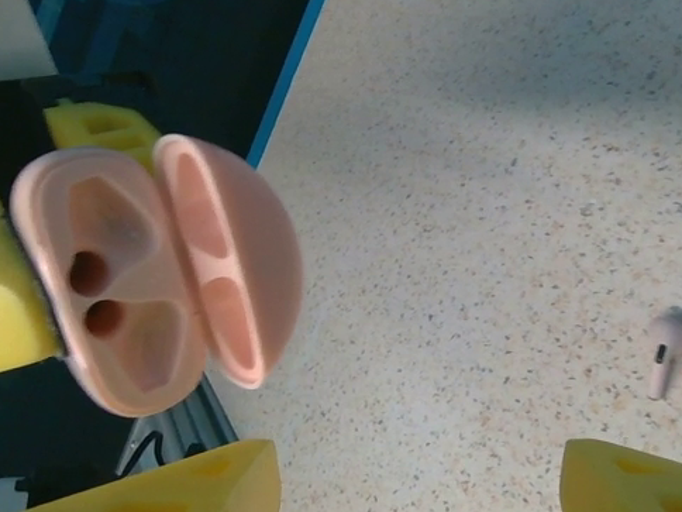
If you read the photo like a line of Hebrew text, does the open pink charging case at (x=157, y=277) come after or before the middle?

after

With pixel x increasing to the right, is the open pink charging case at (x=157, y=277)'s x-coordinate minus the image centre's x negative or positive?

negative

